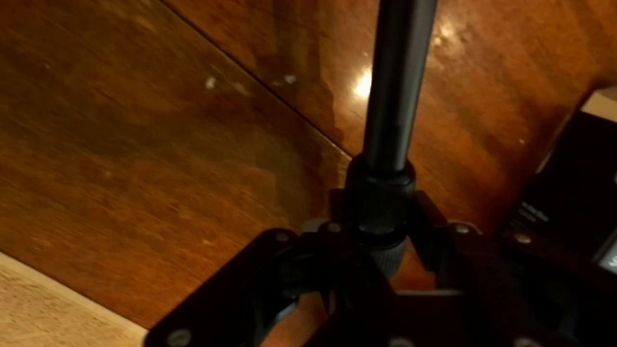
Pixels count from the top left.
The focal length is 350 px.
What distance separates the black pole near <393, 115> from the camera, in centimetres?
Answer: 12.7
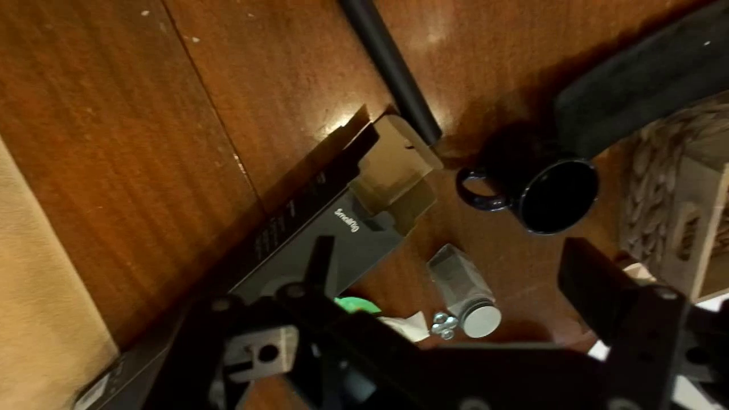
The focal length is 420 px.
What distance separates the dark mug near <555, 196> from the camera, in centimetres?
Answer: 42.6
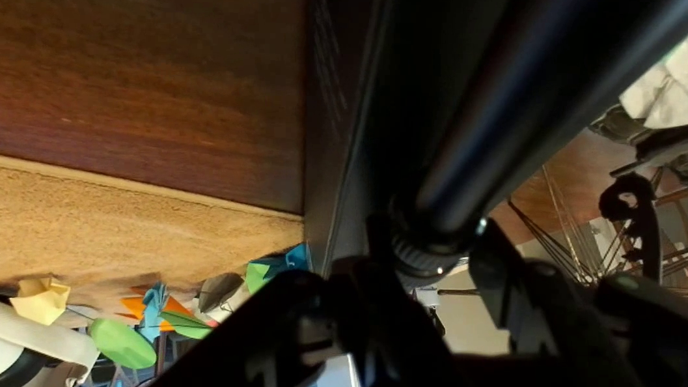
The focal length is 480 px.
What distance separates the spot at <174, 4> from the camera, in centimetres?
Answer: 17.5
